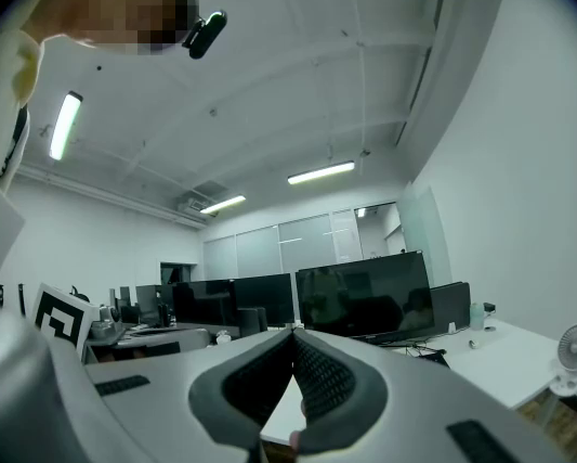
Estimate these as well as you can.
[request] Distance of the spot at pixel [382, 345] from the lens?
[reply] Somewhere near 63.6 cm.
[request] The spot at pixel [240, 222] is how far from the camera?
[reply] Around 412.6 cm.
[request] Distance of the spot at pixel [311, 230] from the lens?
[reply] 347.8 cm or so.
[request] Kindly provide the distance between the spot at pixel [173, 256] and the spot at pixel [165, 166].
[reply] Close to 221.0 cm.
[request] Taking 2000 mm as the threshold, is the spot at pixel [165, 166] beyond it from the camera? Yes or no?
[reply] Yes.
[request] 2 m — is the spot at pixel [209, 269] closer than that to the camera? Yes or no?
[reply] No.
